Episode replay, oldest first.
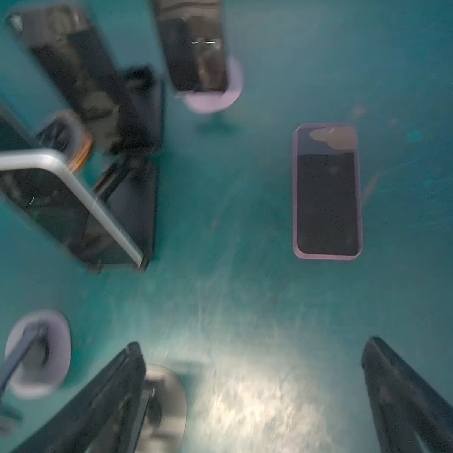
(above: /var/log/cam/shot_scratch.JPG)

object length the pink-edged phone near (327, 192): 154 millimeters
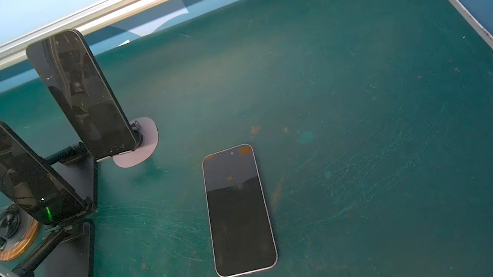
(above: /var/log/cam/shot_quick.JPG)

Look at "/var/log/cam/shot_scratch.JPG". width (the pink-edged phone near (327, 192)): 76 millimeters
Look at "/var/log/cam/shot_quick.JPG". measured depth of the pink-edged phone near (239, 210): 302 millimeters
